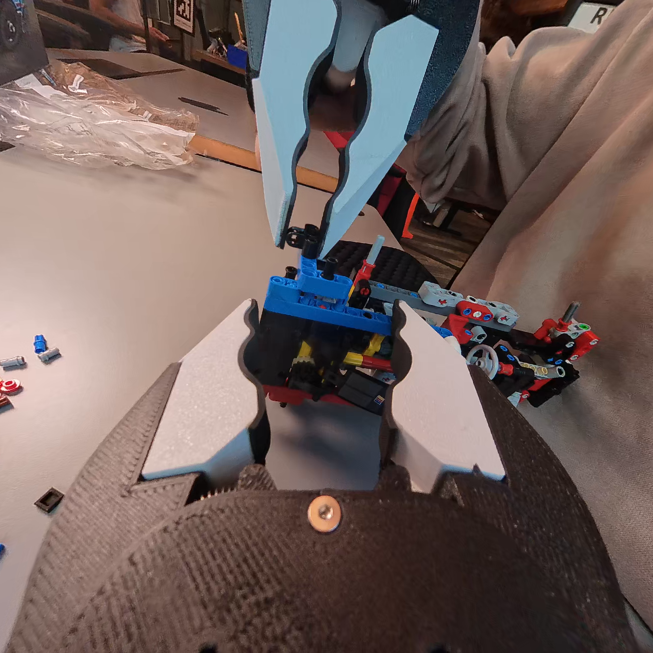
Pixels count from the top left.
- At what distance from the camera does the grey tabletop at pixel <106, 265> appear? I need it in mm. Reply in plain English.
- Along the camera's viewing axis, the grey tabletop at pixel <106, 265> is 256 millimetres out.
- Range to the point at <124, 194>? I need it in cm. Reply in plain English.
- In camera coordinates, the point at <124, 194> has a depth of 35.7 centimetres.
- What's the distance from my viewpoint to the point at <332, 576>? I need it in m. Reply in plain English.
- The point at <332, 576> appears at a camera distance of 0.043 metres.
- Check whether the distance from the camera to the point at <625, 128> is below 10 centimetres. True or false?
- false
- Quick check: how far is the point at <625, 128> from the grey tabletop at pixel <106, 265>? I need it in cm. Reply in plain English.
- The Euclidean distance from the point at <625, 128> to the grey tabletop at pixel <106, 265> measures 45.6 centimetres.
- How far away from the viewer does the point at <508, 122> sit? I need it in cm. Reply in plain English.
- The point at <508, 122> sits 28.8 centimetres from the camera.
